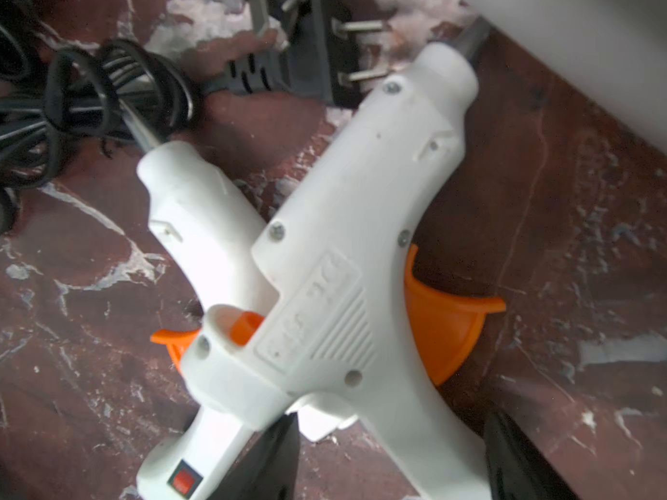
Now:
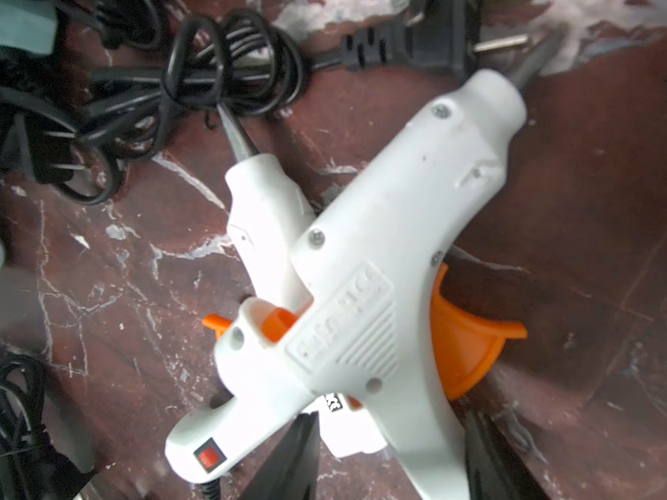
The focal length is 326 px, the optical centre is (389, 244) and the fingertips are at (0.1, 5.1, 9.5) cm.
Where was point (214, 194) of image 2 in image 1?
[112, 221]
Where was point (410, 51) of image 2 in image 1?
[287, 80]
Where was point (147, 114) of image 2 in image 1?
[35, 143]
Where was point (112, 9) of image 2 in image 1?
out of view
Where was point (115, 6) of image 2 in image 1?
out of view
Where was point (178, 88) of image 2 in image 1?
[65, 117]
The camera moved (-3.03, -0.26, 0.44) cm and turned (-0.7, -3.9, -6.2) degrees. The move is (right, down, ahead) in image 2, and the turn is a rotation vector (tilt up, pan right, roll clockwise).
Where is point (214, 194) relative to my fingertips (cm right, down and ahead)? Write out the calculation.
Match in image 1: (112, 221)
Lens distortion: small
Without the rotation = (112, 221) rotated by (0.7, 3.9, 6.2) degrees = (152, 191)
Shift in x = 152 − 214 = -62 px
Pixels from centre = 152 − 389 = -237 px
Depth = (focal length × move right − pixels from centre × move ahead) / shift = (326 × (-3.03) − (-237) × 0.44) / (-62) = (-987.78 − (-104.28)) / (-62) = -883.5 / (-62) = 14.2 cm
Right of the camera ≈ -7.6 cm
Down from the camera ≈ -2.0 cm
From the fingertips = (right, down, depth) − fingertips = (-7.6, -2.0, 14.2) − (0.1, 5.1, 9.5) = (-7.7, -7.1, 4.7) cm
Is that point where the fingertips would close? no
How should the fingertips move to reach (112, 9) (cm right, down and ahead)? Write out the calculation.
Match in image 1: out of view, so can't triangulate
Estimated depth ≈ 11.6 cm
Right of the camera ≈ -9.9 cm
Down from the camera ≈ -7.8 cm
From the fingertips = (right, down, depth) − fingertips = (-9.9, -7.8, 11.6) − (0.1, 5.1, 9.5) = (-10.0, -12.9, 2.1) cm
Is that point where the fingertips would close? no
